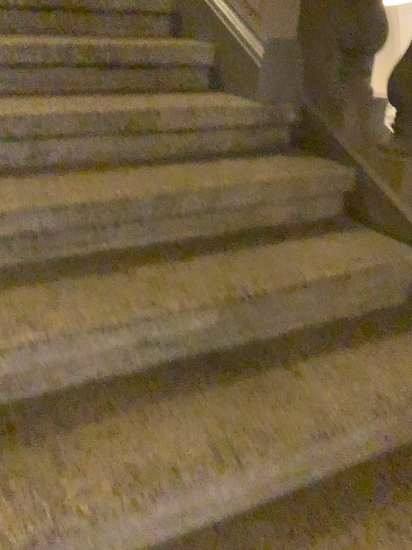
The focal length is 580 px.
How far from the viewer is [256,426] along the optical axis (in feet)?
3.70

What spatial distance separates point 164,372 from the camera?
4.22 feet

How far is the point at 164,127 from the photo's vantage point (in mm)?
1817

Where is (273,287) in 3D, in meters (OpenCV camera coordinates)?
(0.16, 0.03, 1.40)

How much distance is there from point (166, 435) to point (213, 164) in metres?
0.83

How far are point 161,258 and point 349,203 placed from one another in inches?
25.7

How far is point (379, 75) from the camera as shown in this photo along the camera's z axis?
5.63 feet

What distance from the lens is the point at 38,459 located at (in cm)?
106

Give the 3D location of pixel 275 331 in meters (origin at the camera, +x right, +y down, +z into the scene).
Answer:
(0.18, 0.14, 1.46)

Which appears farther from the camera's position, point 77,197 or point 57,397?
point 77,197

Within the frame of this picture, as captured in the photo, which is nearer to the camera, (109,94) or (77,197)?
(77,197)

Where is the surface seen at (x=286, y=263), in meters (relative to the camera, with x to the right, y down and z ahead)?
(0.20, -0.03, 1.47)

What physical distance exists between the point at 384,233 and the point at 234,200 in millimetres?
459

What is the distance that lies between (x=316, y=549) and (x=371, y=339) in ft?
1.85

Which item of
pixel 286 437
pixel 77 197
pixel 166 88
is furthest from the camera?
pixel 166 88

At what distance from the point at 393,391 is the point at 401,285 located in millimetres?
423

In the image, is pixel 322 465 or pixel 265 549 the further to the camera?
pixel 322 465

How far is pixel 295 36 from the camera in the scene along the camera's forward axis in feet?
6.40

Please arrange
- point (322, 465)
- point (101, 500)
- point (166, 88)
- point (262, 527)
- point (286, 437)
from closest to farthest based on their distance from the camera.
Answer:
point (101, 500) → point (262, 527) → point (286, 437) → point (322, 465) → point (166, 88)

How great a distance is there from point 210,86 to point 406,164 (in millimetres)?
830

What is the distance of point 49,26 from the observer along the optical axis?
2039mm

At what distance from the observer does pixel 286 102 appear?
1985 mm

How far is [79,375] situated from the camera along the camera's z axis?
1.26 m
